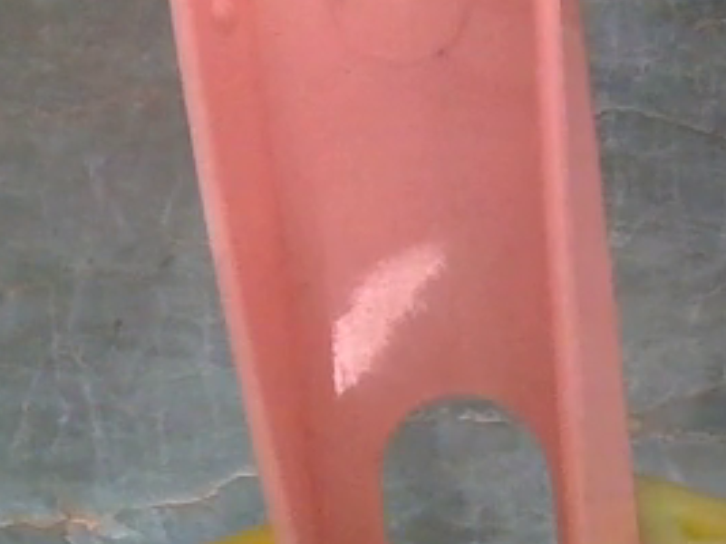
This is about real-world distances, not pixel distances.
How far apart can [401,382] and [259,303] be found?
0.01 metres

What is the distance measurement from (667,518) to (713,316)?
0.26m

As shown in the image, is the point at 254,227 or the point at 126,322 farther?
the point at 126,322

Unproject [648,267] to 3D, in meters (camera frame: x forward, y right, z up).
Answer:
(0.332, 0.090, 0.001)

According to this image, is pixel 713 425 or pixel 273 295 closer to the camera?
pixel 273 295

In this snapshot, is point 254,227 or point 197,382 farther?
point 197,382

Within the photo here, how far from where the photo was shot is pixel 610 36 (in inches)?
13.70

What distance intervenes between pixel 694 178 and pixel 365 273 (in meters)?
0.28

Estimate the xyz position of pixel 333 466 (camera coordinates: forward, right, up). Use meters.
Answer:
(0.082, -0.002, -0.014)

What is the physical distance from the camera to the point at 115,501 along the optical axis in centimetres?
32.7

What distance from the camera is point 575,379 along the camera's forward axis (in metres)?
0.07

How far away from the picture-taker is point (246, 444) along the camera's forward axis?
328 mm

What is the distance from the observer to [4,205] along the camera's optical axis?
347 mm

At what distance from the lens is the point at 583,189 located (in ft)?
0.23

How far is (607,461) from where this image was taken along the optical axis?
2.84 inches

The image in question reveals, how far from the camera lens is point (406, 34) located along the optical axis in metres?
0.07
